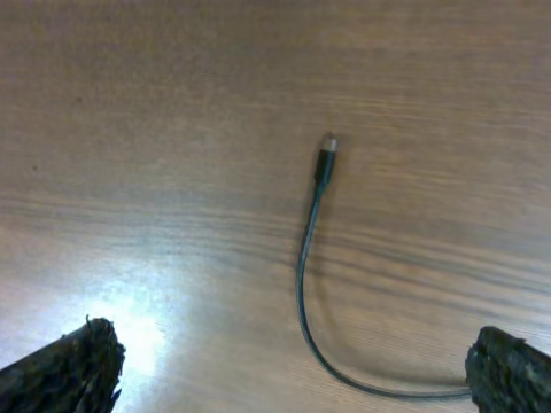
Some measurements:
camera depth of the spot at (x=140, y=317): 29.9 cm
camera depth of the spot at (x=454, y=86): 19.4 cm
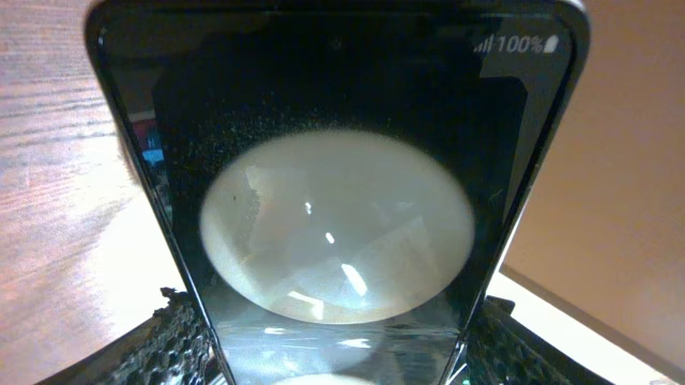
camera depth of the spot at (x=103, y=259): 22.6 cm
camera depth of the spot at (x=303, y=251): 7.7 cm
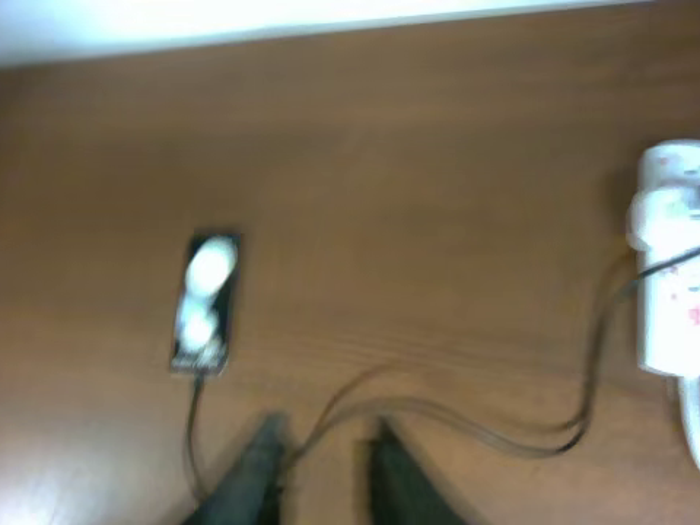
camera depth of the spot at (x=543, y=114): 51.8 cm
camera depth of the spot at (x=683, y=503): 38.6 cm
